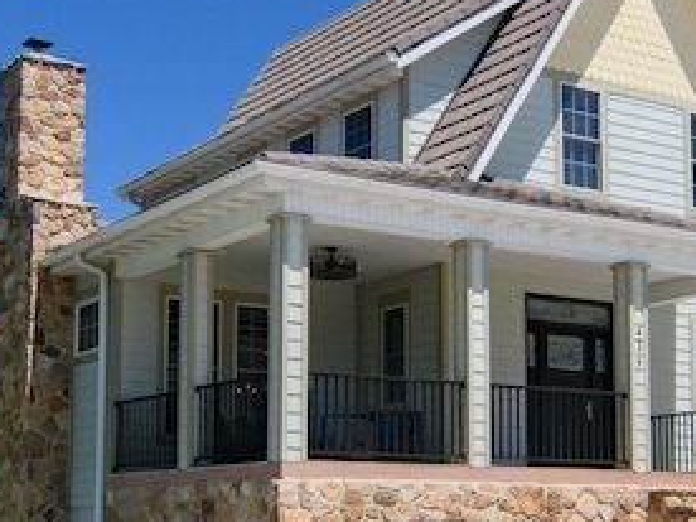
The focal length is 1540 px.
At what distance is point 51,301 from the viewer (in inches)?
780

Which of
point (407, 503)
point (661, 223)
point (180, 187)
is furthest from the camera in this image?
point (180, 187)

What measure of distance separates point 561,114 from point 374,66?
255cm

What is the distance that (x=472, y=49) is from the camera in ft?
63.5

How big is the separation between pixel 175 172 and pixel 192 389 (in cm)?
746

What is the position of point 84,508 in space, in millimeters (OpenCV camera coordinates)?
(-3250, 3052, 19136)

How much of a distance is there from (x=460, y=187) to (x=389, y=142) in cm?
290

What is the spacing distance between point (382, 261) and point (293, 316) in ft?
12.0

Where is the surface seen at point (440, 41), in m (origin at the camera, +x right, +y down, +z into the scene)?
(1.12, -2.67, 18.85)

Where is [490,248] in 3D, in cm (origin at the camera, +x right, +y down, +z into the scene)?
(151, -13, 1632)

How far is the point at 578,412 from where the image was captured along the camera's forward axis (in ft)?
61.3

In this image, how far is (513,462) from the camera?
17.8 metres

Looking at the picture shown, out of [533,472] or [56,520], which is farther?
[56,520]

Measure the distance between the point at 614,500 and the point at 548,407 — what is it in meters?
1.86

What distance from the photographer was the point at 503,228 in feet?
53.6

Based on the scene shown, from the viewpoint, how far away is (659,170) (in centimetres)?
2017

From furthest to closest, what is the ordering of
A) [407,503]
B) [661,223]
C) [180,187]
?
[180,187]
[661,223]
[407,503]

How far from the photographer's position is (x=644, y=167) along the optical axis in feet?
65.7

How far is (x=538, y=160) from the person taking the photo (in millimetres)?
19005

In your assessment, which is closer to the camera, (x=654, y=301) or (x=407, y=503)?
(x=407, y=503)

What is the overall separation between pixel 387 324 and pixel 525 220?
3.61 m

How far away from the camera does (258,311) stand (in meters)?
19.6

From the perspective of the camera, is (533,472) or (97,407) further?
(97,407)
